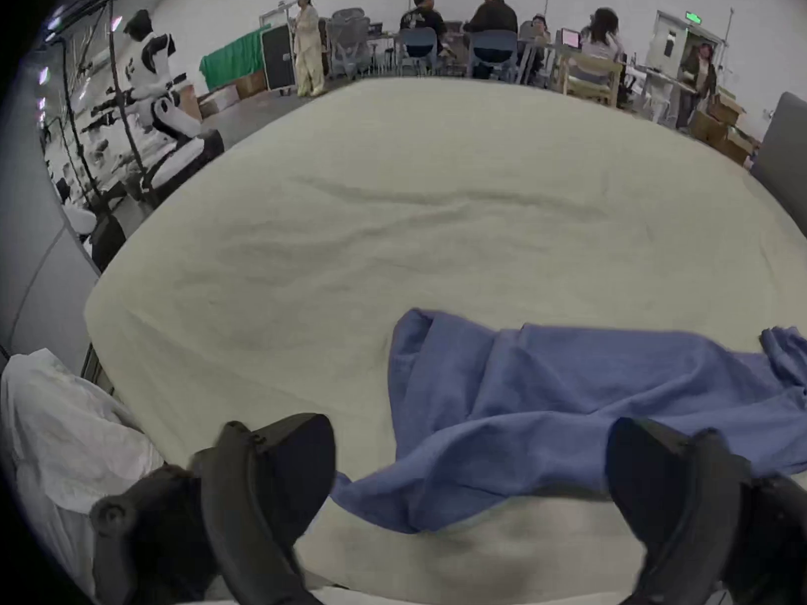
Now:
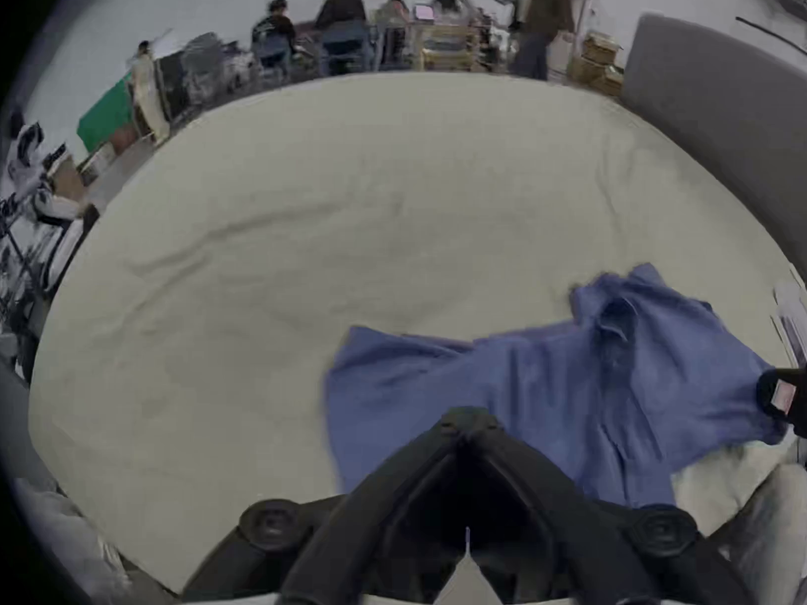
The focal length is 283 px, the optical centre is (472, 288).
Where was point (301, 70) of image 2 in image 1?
[443, 68]
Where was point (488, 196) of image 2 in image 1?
[699, 241]
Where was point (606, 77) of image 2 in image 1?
[728, 139]
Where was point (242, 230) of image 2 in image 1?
[507, 200]
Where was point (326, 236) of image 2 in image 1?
[601, 235]
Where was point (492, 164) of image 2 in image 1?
[693, 215]
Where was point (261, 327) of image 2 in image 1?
[568, 293]
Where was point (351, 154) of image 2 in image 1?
[583, 169]
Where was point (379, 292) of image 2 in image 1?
[658, 293]
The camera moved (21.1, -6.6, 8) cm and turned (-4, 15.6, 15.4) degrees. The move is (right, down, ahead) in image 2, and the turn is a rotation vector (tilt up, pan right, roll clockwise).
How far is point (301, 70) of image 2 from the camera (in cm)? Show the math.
In image 1: (443, 68)
Lens distortion: too large to triangulate
Depth by eye ≈ 223.4 cm
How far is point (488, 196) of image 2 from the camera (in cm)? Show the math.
In image 1: (699, 241)
Lens distortion: too large to triangulate
Depth by eye ≈ 36.6 cm
